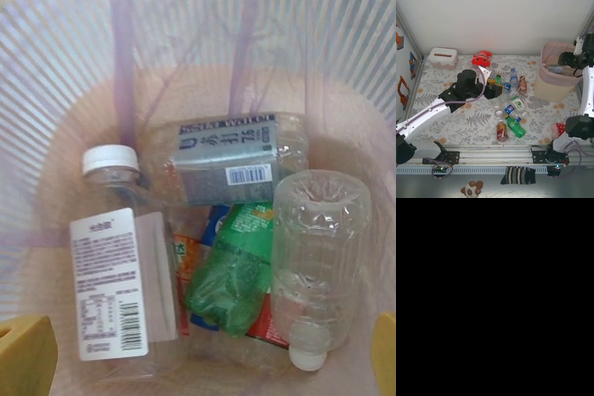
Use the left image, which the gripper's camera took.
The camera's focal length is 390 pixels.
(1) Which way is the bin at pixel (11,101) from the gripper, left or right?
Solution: Easy: left.
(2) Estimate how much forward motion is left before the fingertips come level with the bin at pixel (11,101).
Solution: Something like 14.3cm.
